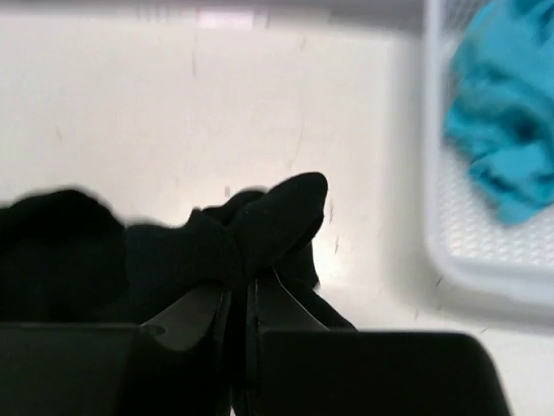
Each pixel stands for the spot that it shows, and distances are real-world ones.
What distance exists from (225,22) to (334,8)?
0.136 metres

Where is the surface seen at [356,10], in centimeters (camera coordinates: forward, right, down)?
(49.5, 9.9, -24.5)

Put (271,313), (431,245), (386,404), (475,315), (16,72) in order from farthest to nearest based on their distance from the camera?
(16,72), (475,315), (431,245), (271,313), (386,404)

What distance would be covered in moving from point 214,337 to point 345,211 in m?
0.350

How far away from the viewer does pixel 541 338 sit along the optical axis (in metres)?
0.382

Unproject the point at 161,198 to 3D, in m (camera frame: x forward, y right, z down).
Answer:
(0.417, -0.123, -0.010)

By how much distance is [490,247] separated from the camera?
15.86 inches

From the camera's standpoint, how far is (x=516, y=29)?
0.350 m

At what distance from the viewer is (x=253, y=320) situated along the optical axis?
8.2cm

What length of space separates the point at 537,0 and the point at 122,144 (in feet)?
1.454

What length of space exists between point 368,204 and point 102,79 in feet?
1.110

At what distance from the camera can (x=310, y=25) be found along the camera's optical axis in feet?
1.587

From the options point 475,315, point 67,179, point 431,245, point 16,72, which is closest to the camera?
point 431,245

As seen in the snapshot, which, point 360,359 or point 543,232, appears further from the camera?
point 543,232

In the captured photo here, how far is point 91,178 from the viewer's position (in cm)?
42.3

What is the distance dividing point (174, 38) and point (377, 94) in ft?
0.824

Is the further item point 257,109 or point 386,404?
point 257,109

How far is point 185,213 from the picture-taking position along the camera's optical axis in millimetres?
413

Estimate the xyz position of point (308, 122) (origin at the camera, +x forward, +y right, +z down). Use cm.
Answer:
(44.4, 3.5, -9.5)

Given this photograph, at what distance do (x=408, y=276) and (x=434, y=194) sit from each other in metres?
0.114

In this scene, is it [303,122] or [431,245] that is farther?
[303,122]

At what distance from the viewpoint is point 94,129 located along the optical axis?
44.0 centimetres

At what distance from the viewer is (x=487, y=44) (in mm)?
362
